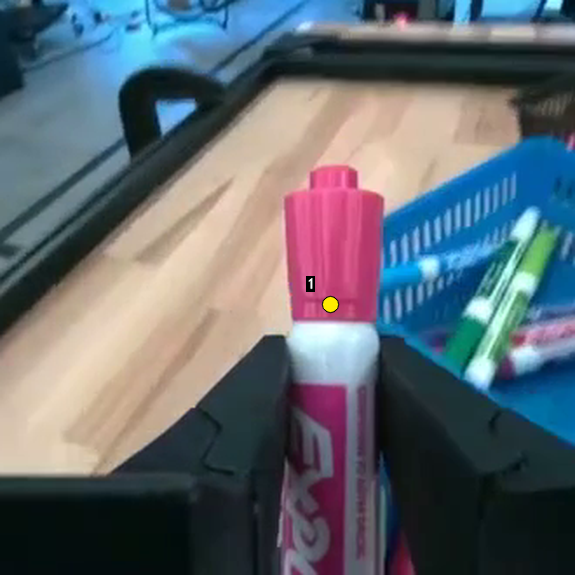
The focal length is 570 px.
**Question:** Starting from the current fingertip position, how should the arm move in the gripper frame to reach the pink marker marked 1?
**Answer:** left by 2 millimetres, up by 18 millimetres, back by 11 millimetres

